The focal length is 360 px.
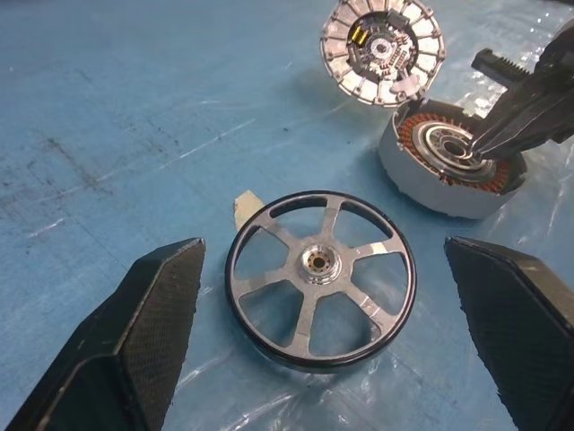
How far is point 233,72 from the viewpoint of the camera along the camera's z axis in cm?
28.2

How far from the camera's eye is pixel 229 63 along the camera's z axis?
11.36 inches

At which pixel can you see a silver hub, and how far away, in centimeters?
(452, 157), 22.3 centimeters

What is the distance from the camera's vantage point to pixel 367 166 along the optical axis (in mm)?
244

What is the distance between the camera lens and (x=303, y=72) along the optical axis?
304 millimetres

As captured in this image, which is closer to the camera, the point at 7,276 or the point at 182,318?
the point at 182,318

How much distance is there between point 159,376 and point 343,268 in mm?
99

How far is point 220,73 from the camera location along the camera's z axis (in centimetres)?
27.7

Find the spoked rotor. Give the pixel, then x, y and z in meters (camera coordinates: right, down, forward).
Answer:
[321, 279], at (0.015, 0.026, 0.153)

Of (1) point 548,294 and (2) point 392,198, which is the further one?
(2) point 392,198

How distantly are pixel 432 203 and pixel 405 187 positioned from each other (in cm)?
1.9

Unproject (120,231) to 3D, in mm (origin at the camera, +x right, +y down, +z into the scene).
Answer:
(-83, 6, 176)

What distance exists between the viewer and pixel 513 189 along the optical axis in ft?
0.72

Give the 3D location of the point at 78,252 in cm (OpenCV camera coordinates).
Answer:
(-9.8, 1.6, 16.4)

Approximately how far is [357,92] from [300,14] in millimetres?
189

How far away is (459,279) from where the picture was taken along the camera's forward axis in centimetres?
9.4

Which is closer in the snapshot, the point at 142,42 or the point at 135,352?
the point at 135,352

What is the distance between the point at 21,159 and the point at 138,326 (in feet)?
0.59

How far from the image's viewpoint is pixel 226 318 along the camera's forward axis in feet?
0.52
